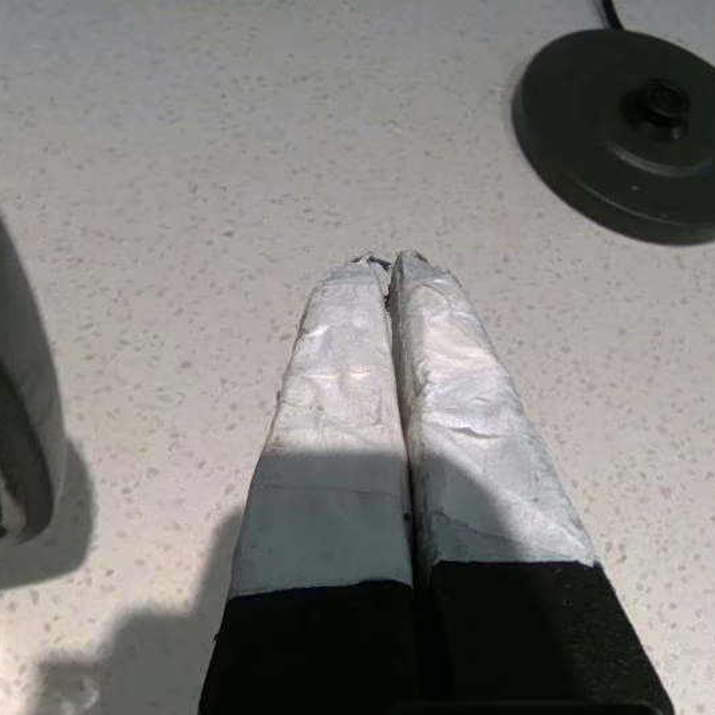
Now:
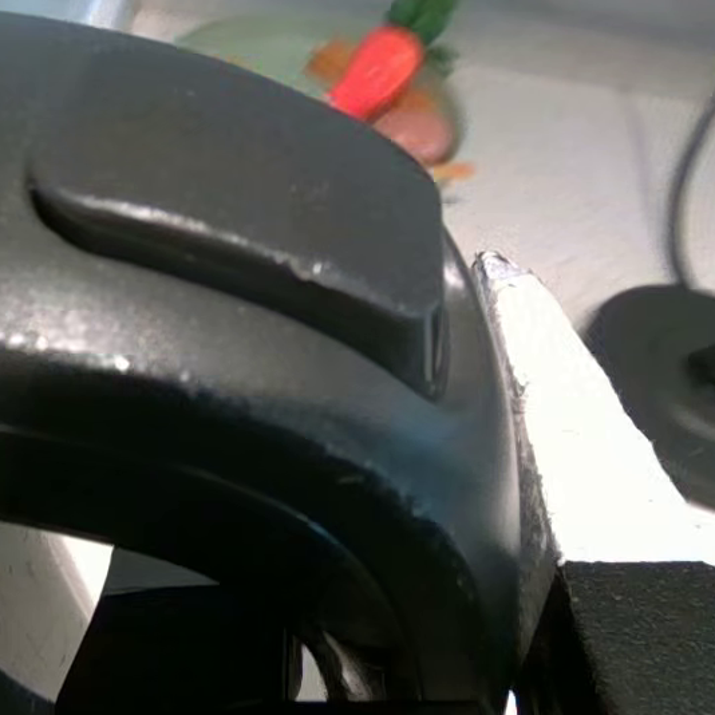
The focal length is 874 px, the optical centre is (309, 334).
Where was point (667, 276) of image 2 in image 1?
[599, 20]
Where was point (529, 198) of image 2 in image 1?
out of view
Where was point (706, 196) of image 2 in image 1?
out of view
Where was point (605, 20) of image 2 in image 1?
out of view
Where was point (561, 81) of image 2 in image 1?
out of view
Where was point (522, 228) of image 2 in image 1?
out of view
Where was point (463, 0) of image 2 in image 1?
out of view
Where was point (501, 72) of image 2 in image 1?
out of view
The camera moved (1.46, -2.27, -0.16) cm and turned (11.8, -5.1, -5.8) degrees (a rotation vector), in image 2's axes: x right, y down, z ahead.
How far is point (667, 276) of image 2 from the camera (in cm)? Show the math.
Match in image 1: (599, 20)
Lens distortion: small
Without the rotation = (599, 20) rotated by (-11.8, 5.1, 5.8) degrees = (693, 238)
Parallax in y = 238 - 276 = -38 px
Pixels from centre = 238 - 334 = -96 px
Depth = (focal length * move down - pixels from centre * move ahead) / parallax = (874 * (-2.27) - (-96) * (-0.16)) / (-38) = (-1983.98 - 15.36) / (-38) = -1999.34 / (-38) = 52.6 cm
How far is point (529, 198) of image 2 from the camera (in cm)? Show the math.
Match in image 1: out of view, so can't triangulate
Estimated depth ≈ 56.6 cm
